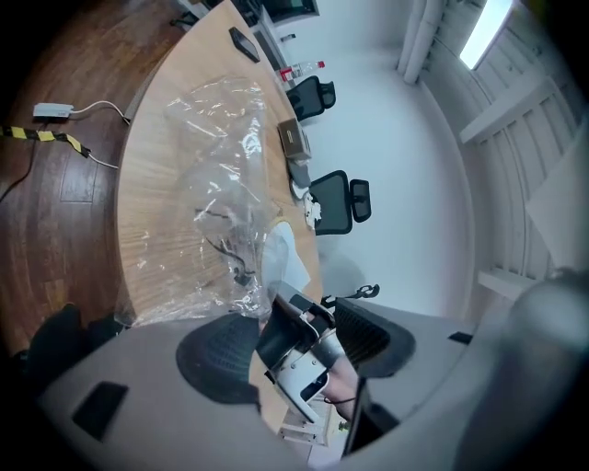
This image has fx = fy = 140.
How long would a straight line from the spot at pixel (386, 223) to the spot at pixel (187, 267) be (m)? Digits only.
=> 1.727
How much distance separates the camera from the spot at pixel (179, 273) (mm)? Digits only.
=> 100
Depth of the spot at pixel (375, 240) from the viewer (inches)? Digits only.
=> 57.9
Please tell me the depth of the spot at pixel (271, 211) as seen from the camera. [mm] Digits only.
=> 302
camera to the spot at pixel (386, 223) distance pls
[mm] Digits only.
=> 1416
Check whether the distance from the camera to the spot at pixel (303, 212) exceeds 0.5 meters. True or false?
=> true
